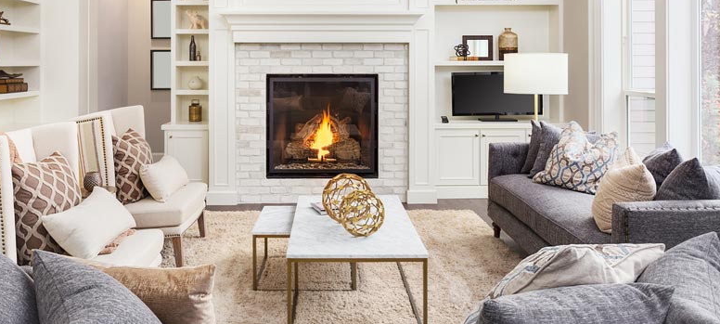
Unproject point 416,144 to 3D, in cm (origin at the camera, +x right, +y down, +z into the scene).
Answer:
(52, -16, 672)

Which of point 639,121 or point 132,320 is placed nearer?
point 132,320

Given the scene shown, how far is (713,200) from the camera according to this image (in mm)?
3070

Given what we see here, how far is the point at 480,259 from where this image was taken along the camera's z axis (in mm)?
4508

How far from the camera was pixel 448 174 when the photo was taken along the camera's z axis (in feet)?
22.8

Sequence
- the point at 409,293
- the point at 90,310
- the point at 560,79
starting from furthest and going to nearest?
the point at 560,79, the point at 409,293, the point at 90,310

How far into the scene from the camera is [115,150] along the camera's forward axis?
4313mm

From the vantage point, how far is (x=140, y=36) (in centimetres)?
820

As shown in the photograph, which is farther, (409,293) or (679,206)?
(409,293)

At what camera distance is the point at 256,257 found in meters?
4.20

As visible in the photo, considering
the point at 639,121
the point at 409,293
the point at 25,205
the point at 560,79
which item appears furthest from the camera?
the point at 639,121

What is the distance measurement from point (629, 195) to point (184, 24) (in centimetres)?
511

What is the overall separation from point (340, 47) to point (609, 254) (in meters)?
5.18

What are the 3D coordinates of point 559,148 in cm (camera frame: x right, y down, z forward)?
(128, -9, 471)

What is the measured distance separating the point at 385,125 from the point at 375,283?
9.83 feet

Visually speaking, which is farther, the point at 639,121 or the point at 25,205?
the point at 639,121

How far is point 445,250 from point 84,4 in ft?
13.1

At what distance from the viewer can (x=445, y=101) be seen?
7.38 metres

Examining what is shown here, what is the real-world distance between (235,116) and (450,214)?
2.16m

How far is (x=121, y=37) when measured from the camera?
25.8 feet

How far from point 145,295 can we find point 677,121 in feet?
14.4

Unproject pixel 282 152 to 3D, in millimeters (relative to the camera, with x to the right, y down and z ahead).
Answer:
(-726, -87, 6743)

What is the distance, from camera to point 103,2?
7.01m
